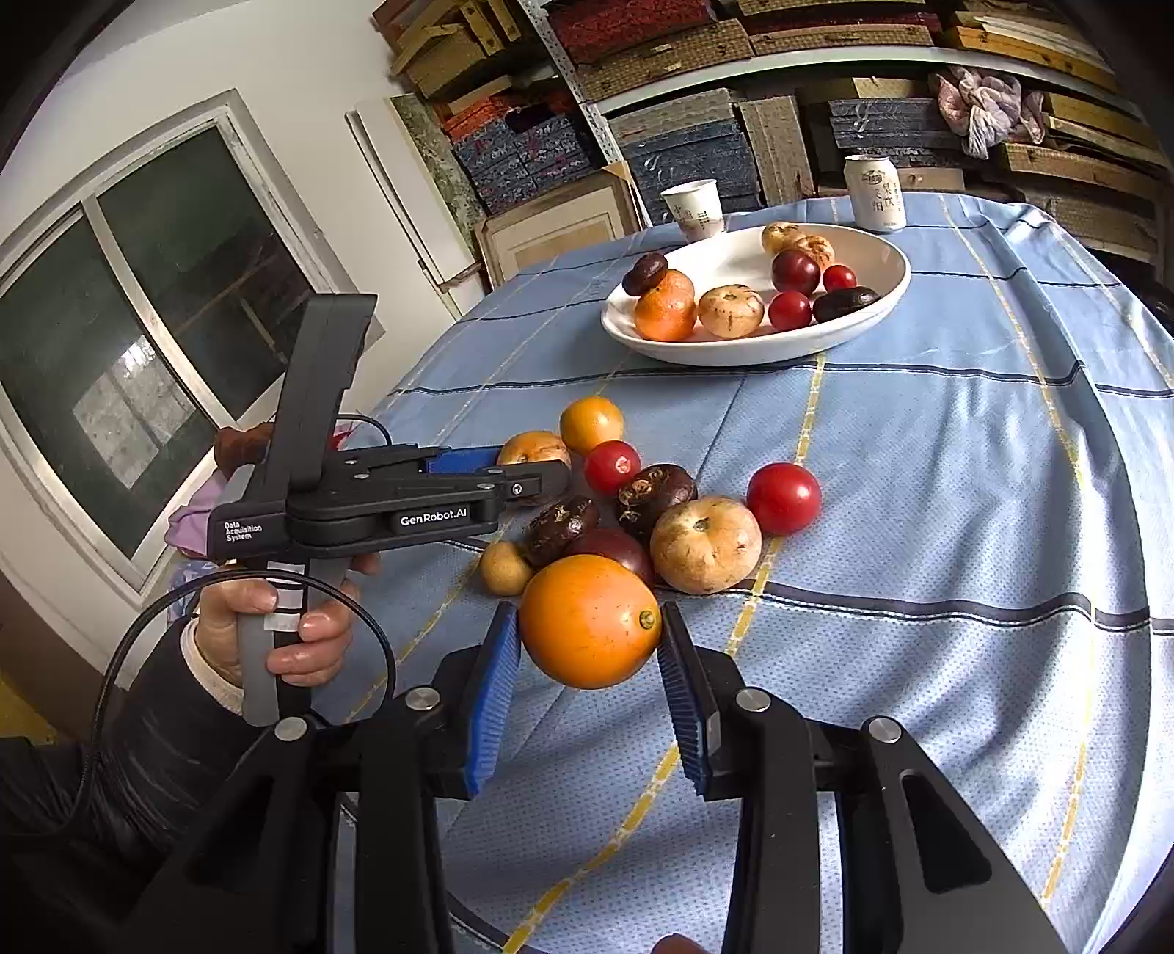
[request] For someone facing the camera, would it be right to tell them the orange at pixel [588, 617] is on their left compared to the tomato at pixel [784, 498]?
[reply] no
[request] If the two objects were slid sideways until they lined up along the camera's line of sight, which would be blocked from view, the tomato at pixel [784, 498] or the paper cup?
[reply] the paper cup
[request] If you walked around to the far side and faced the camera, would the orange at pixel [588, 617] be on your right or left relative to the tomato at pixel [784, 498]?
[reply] right
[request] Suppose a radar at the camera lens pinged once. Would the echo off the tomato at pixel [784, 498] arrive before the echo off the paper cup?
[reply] yes
